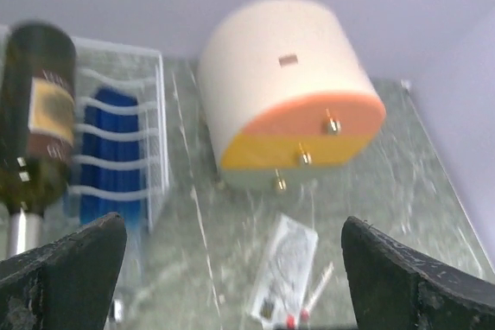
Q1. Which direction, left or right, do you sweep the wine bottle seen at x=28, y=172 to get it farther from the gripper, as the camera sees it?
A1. Left

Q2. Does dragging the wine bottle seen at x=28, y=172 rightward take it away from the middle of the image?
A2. No

